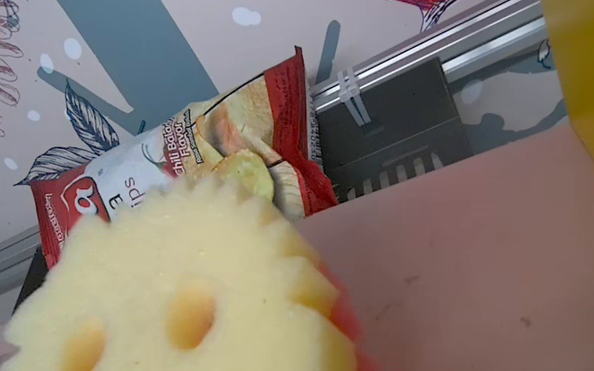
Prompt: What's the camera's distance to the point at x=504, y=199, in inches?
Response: Roughly 7.7 in.

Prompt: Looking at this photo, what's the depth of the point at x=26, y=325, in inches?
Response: It's 5.3 in away.

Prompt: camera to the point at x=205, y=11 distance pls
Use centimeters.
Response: About 43.0 cm.

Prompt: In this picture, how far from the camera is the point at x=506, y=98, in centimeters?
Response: The camera is 42.0 cm from the point at x=506, y=98.

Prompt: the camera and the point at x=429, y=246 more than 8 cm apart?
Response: Yes.

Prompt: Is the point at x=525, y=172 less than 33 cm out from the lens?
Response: Yes.

